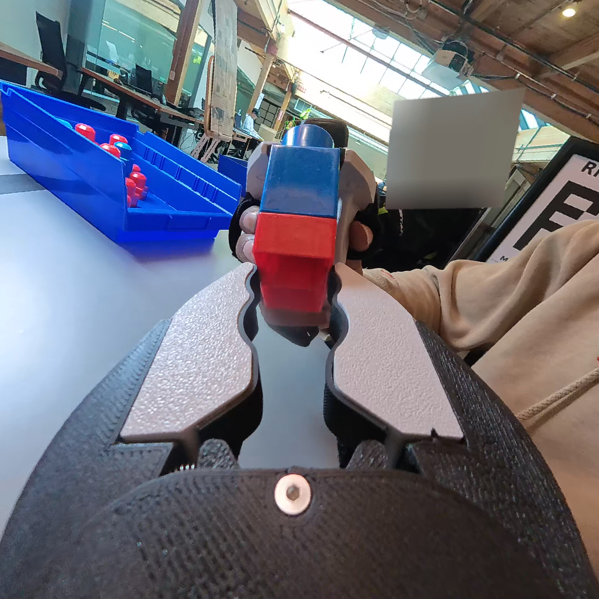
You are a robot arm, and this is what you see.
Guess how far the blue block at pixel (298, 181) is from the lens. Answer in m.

About 0.124 m

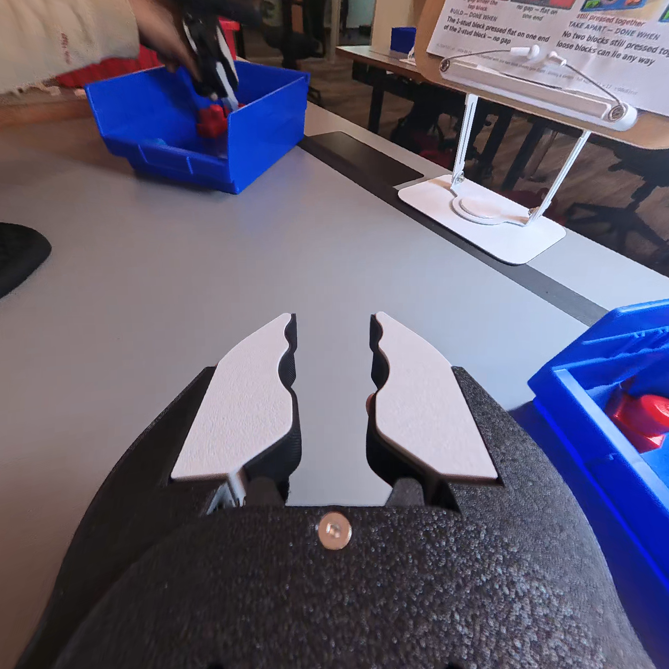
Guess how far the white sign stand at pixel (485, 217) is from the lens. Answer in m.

About 0.418 m

